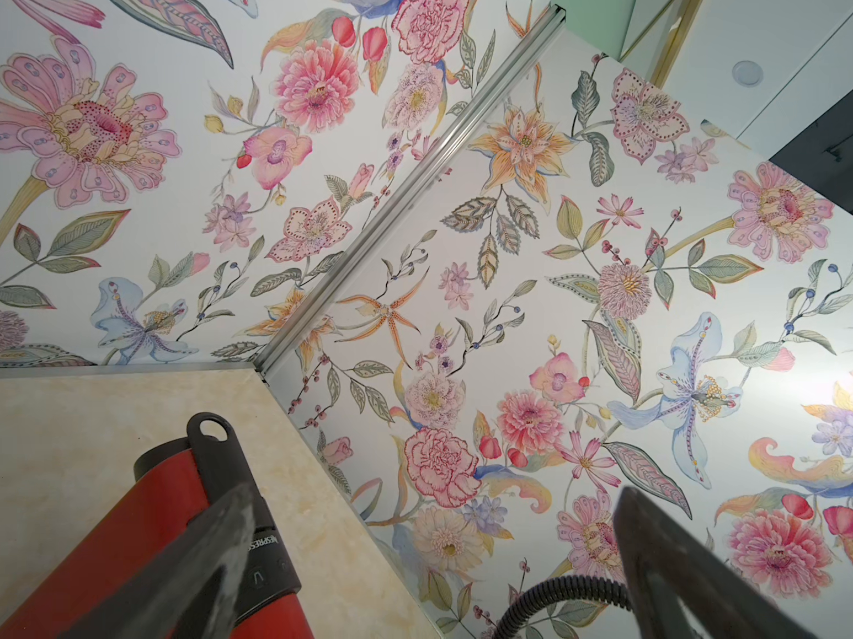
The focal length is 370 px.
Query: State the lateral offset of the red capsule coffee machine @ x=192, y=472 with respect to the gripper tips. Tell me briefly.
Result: Roughly 178 mm left for the red capsule coffee machine @ x=192, y=472.
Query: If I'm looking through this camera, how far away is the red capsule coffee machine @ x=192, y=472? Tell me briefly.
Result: Around 271 mm.
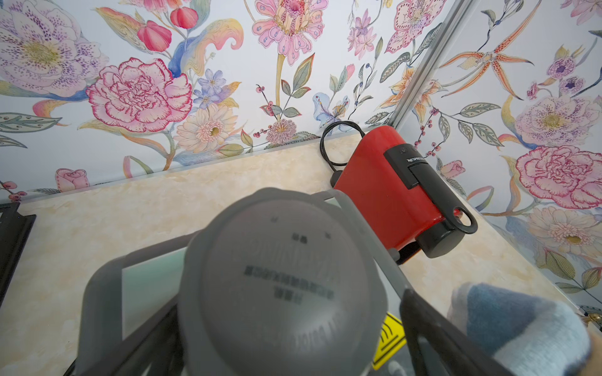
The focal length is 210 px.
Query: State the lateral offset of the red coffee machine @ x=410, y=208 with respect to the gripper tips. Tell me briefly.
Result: Roughly 158 mm right for the red coffee machine @ x=410, y=208.
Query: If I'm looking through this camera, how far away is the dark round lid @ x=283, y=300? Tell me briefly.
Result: Around 59 mm.
